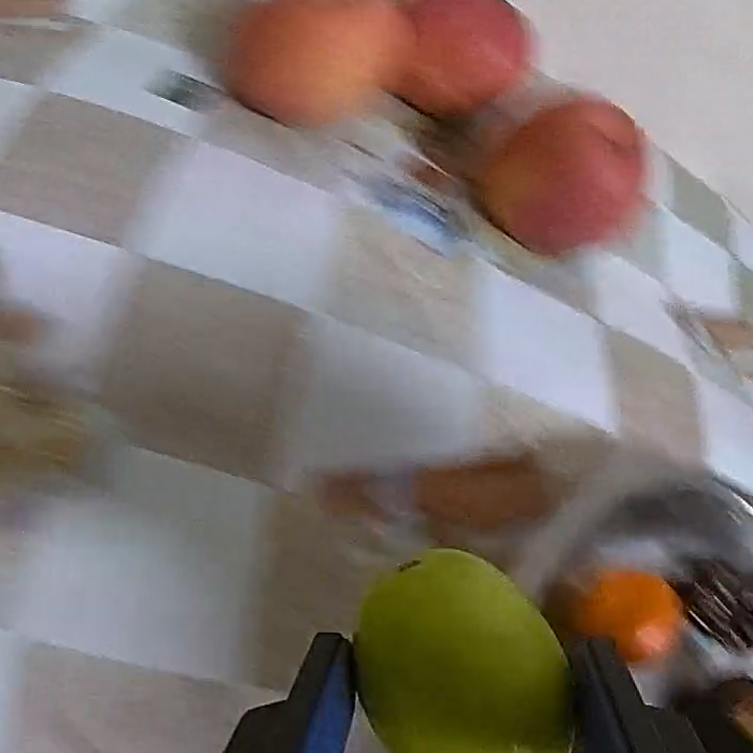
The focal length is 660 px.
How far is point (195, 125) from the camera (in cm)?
21.4
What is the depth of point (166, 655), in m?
0.165
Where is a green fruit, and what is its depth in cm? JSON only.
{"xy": [459, 663], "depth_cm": 10.8}
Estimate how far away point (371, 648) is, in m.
0.113
